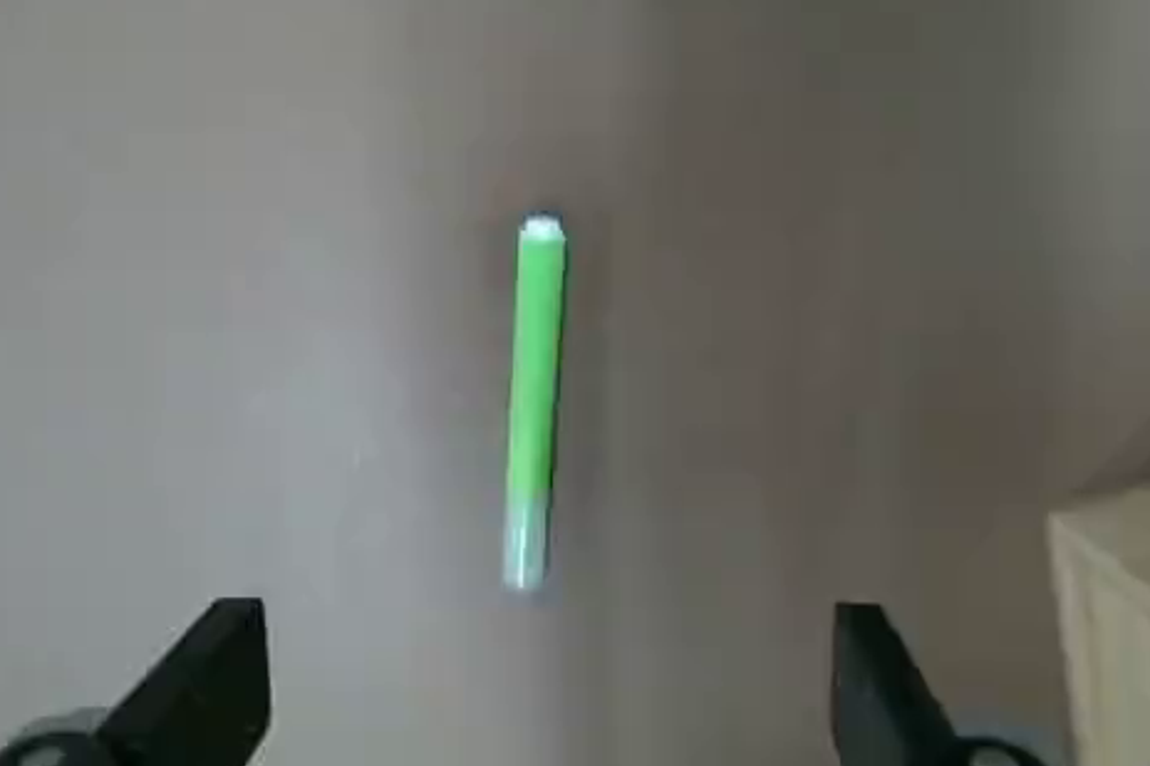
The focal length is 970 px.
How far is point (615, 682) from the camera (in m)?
0.360
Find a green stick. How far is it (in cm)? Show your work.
Pixel: (534, 400)
Opposite edges: (522, 591), (544, 215)
Span in the image = √((544 - 522)² + (591 - 215)²) = 377 px
Actual span ≈ 13.8 cm
Distance = focal length · actual span / span in the image = 970 · 13.8 / 377 = 35.5 cm
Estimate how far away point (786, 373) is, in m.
0.345
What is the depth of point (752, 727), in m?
0.367
